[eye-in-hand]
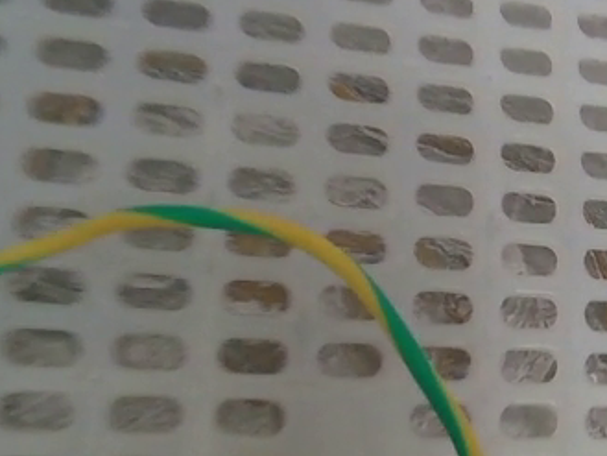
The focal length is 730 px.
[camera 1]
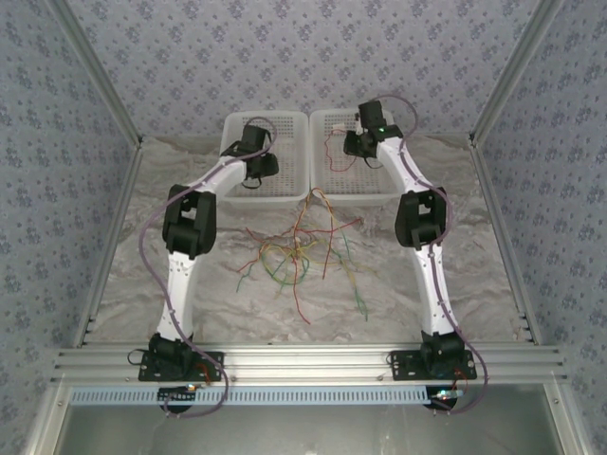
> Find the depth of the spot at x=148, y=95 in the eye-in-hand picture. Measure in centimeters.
12 centimeters
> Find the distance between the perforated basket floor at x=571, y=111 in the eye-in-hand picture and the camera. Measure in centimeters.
13 centimeters
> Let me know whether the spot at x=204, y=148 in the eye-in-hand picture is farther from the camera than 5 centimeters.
Yes
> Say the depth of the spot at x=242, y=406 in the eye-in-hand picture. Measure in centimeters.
11 centimeters
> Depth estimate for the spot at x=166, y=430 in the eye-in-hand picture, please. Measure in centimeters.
11 centimeters
